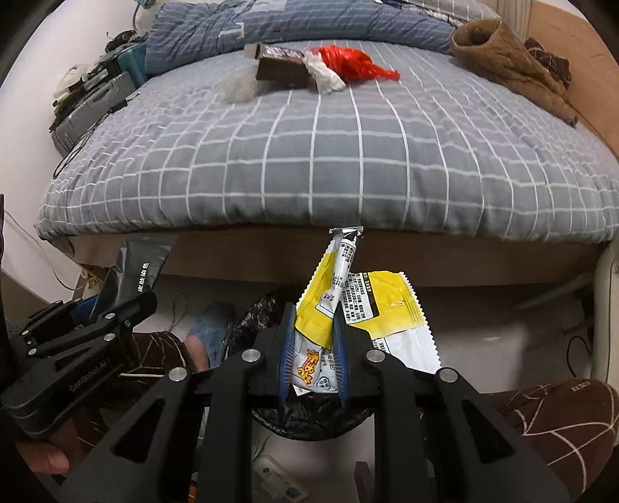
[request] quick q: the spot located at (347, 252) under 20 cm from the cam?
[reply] yes
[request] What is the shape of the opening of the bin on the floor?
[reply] The opening of the bin is round.
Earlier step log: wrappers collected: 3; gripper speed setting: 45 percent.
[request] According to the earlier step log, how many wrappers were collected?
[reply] 3 wrappers
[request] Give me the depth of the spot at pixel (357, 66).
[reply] 29.8 cm
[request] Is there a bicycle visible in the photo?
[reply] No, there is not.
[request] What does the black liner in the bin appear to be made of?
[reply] The liner appears to be made of thin plastic.
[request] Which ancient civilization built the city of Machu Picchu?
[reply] Machu Picchu was built by the Inca civilization.
